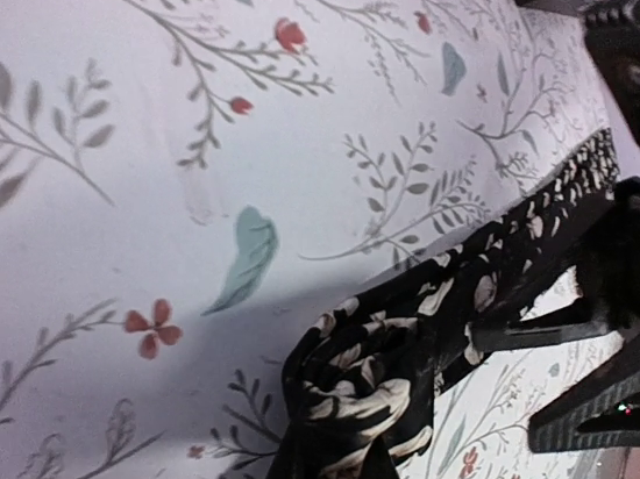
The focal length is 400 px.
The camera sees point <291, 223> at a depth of 10 cm.
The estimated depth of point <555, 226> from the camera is 20 cm.
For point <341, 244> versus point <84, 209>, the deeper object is point <341, 244>.
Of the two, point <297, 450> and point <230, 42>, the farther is point <230, 42>.
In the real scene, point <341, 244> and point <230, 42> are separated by 6 cm, point to point.
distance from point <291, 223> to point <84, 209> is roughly 5 cm
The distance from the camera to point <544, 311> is 21 cm.
